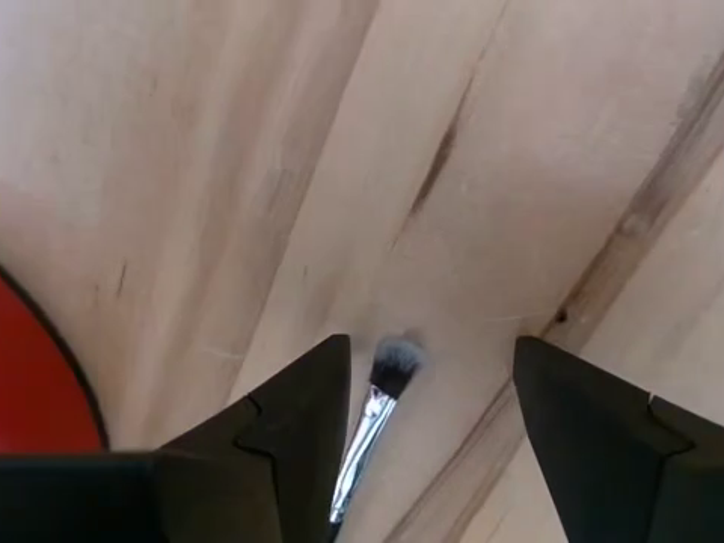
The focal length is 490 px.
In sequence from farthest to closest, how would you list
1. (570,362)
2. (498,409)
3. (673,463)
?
(498,409) > (570,362) > (673,463)

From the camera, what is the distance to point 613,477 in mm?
66

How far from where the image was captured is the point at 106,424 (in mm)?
126

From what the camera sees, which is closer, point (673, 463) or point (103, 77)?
point (673, 463)

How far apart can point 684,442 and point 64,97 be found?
0.394 ft

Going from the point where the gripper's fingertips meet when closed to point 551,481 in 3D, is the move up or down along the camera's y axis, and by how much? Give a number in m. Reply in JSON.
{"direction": "down", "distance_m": 0.018}

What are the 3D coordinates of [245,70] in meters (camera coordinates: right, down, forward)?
(-0.021, -0.037, 0.091)

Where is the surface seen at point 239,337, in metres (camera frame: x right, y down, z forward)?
(-0.027, 0.015, 0.111)

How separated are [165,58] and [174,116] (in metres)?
0.010

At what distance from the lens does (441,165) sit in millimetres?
91

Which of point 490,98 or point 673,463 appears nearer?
point 673,463

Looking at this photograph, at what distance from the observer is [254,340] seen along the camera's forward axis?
0.363ft

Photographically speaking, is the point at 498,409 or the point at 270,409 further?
the point at 498,409

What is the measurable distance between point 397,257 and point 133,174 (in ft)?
0.185

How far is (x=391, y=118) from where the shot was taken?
0.090m

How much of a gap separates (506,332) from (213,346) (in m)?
0.065

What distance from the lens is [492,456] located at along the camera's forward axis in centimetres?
11.1

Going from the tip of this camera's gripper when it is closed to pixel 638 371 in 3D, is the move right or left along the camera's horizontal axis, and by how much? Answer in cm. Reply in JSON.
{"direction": "right", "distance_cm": 4.1}

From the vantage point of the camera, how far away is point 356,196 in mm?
96

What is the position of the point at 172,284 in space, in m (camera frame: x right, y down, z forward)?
(-0.041, 0.003, 0.109)

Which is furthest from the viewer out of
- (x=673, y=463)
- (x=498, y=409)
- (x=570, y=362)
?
(x=498, y=409)

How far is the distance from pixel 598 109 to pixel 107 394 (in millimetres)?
125

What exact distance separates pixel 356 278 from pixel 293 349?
23 mm

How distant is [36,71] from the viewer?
98mm

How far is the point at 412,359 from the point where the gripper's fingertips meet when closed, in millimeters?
6

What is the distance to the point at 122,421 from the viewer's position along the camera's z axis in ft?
0.409

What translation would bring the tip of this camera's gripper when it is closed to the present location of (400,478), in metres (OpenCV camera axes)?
(-0.007, 0.030, 0.009)
